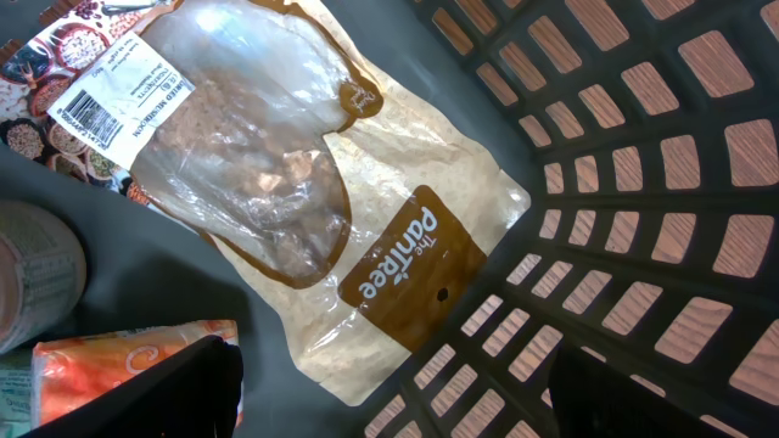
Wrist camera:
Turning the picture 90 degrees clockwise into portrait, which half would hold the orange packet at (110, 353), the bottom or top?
top

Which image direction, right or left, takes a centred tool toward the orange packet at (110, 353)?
left

